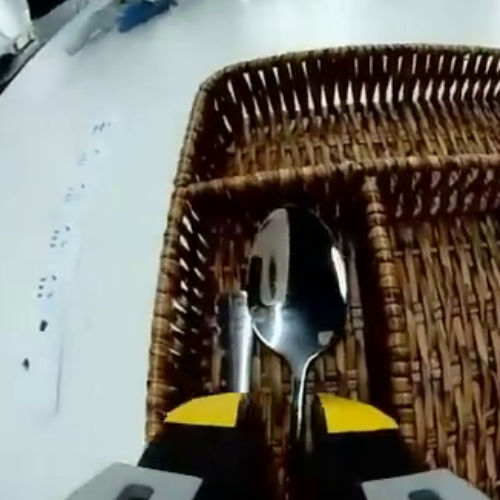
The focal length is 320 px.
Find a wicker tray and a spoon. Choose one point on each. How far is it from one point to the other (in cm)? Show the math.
Wicker tray: at (477, 342), depth ≈ 12.1 cm
Spoon: at (298, 273), depth ≈ 11.5 cm
Difference across the image ≈ 8.9 cm
Depth difference = 12.1 − 11.5 = 0.6 cm
Straight-line distance = √(difference across the image² + depth difference²) = √(8.9² + 0.6²) = 8.9 cm
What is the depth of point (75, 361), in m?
0.159
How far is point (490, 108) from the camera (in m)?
0.184
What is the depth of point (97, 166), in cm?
24.3
